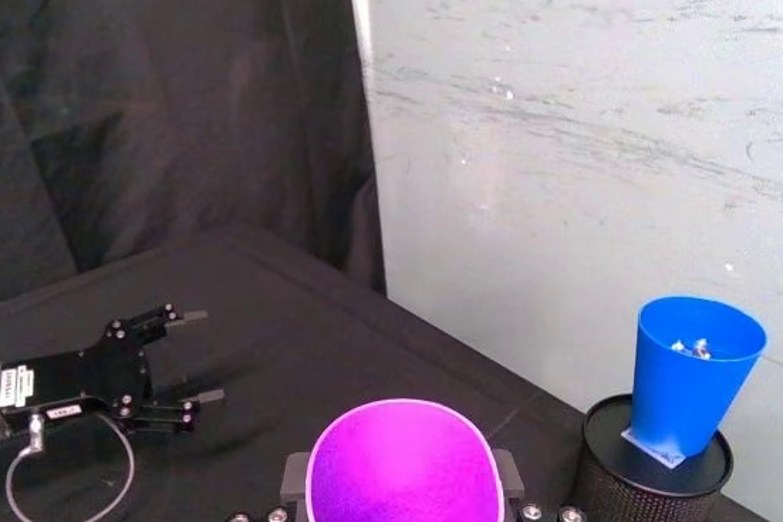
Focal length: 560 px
Tell me how long the blue cup seen at [695, 366] is, end to end. Report lengths in centimeters.
Answer: 10
